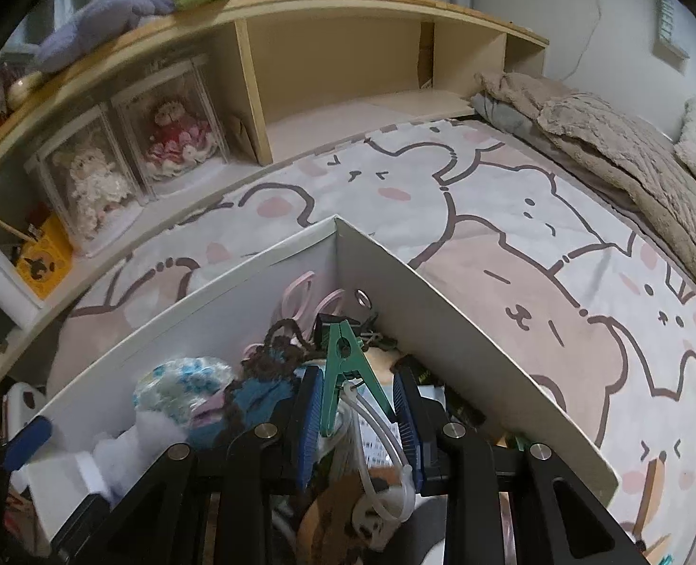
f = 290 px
what depth is the bear-print bed sheet at x=523, y=241 at
a. 357 mm
b. 194 mm
c. 656 mm
a

what depth is the green clothespin at x=345, y=373 at
a. 74 mm
b. 118 mm
c. 189 mm
b

what depth is the point at x=356, y=184 at
a. 425 mm
b. 598 mm
a

what depth is the point at x=332, y=118 at
a. 565 mm
b. 958 mm
c. 333 mm
d. 196 mm
a

